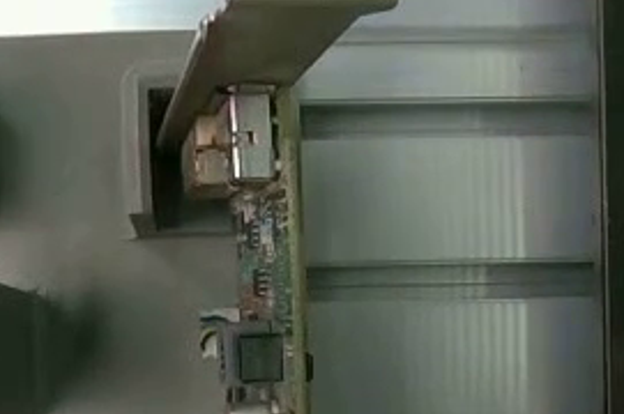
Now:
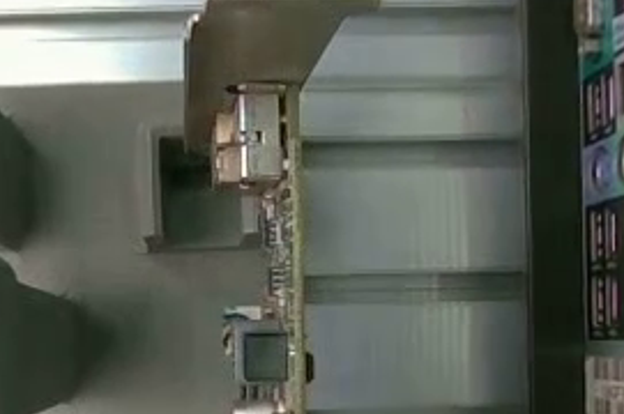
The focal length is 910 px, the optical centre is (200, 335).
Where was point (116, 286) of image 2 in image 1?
[98, 279]
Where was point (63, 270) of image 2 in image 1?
[33, 260]
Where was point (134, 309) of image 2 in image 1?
[121, 307]
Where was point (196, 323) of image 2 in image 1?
[196, 324]
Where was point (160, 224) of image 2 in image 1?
[149, 200]
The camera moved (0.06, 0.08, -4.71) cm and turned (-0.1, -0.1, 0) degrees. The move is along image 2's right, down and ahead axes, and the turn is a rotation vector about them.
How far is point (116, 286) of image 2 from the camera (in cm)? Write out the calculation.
In image 1: (98, 279)
Lens distortion: small
With the camera's turn undone = (98, 279) rotated by (0.1, 0.1, 0) degrees = (100, 277)
Parallax in x = 100 − 116 = -16 px
Pixels from centre = 100 − 200 = -100 px
Depth = (focal length × move right − pixels from centre × move ahead) / parallax = (910 × 0.06 − (-100) × (-4.71)) / (-16) = (54.6 − 471) / (-16) = -416.4 / (-16) = 26.0 cm
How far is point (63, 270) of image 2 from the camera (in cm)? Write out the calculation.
In image 1: (33, 260)
Lens distortion: small
With the camera's turn undone = (33, 260) rotated by (0.1, 0.1, 0) degrees = (35, 258)
Parallax in x = 35 − 63 = -28 px
Pixels from centre = 35 − 200 = -165 px
Depth = (focal length × move right − pixels from centre × move ahead) / parallax = (910 × 0.06 − (-165) × (-4.71)) / (-28) = (54.6 − 777.15) / (-28) = -722.55 / (-28) = 25.8 cm
